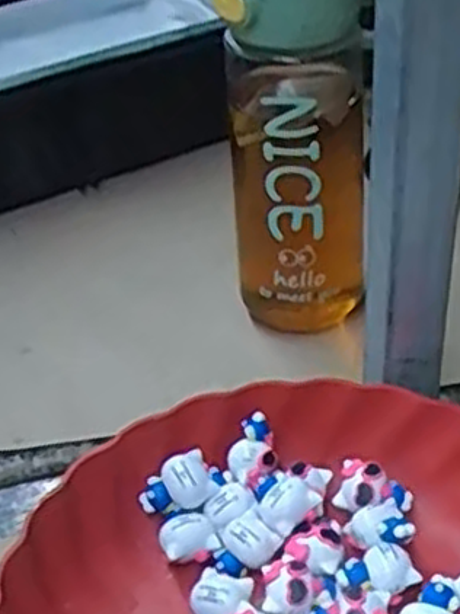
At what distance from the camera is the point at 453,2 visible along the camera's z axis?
360 mm

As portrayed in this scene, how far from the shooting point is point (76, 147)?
72.3cm

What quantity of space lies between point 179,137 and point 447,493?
0.407 meters

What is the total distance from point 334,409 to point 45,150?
0.337 meters

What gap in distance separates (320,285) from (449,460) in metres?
0.142

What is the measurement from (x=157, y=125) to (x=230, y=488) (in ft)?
1.212

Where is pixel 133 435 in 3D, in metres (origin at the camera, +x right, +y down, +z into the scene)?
(-0.045, 0.060, 0.444)

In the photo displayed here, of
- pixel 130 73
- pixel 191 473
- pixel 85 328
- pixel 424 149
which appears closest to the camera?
pixel 424 149

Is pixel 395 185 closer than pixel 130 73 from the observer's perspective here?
Yes

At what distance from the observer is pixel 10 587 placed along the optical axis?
1.263 feet

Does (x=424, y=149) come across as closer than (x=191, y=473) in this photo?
Yes

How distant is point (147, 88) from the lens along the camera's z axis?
706mm

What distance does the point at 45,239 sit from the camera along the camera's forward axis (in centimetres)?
69.4

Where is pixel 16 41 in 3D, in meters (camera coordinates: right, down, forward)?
(-0.194, -0.239, 0.937)

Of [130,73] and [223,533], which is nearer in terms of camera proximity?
[223,533]

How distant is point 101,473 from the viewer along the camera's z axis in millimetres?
436

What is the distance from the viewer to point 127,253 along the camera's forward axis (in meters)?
0.661

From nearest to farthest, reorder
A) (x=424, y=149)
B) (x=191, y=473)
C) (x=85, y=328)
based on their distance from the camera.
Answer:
(x=424, y=149), (x=191, y=473), (x=85, y=328)

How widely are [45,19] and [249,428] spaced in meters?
0.616

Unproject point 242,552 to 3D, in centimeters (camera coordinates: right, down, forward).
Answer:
(0.5, 11.1, 42.1)

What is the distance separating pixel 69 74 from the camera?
0.667 m

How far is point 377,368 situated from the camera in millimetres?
461

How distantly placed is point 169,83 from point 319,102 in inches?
9.54
